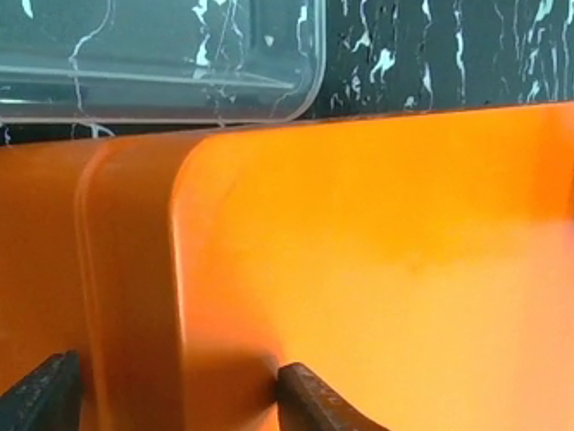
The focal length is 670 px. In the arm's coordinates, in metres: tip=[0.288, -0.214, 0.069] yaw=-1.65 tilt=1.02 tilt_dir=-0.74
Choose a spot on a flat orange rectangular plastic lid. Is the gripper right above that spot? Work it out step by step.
Flat orange rectangular plastic lid: pixel (414, 306)
Where the gripper would land: (183, 379)
Gap right in the picture ≈ 0.075 m
Gap up in the picture ≈ 0.011 m
Picture right, in the arm's axes = (cos(yaw), sin(yaw)) = (cos(-1.65), sin(-1.65)) = (-0.079, -0.997)
Picture up, in the arm's axes = (-sin(yaw), cos(yaw)) = (0.997, -0.079)
Move = gap right × picture right + gap up × picture up = 0.075 × (-0.079, -0.997) + 0.011 × (0.997, -0.079) = (0.005, -0.076) m
New position = tip + move = (0.288, -0.214) + (0.005, -0.076) = (0.293, -0.290) m
Length of the move = √(0.005² + (-0.076)²) = 0.076 m
Lined up (within 0.02 m)? 0.076 ≥ 0.02, so no
